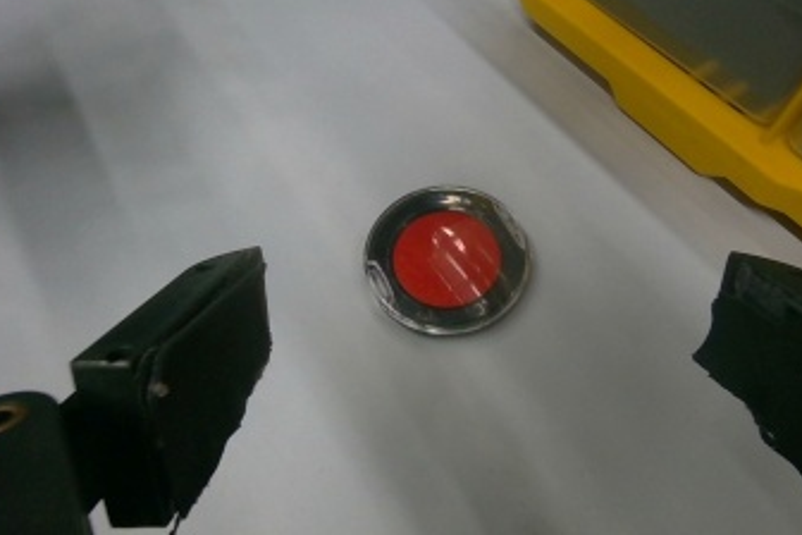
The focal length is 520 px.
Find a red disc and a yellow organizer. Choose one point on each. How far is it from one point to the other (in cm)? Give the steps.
Red disc: pixel (445, 244), depth ≈ 19.7 cm
Yellow organizer: pixel (726, 139), depth ≈ 19.4 cm
Difference in the image plane ≈ 11.3 cm
Depth difference = 19.7 - 19.4 = 0.3 cm
Distance = sqrt(difference in the image plane^2 + depth difference^2) = sqrt(11.3^2 + 0.3^2) = 11.3 cm
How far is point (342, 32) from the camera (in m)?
0.270
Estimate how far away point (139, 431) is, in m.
0.062
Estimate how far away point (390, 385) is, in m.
0.180
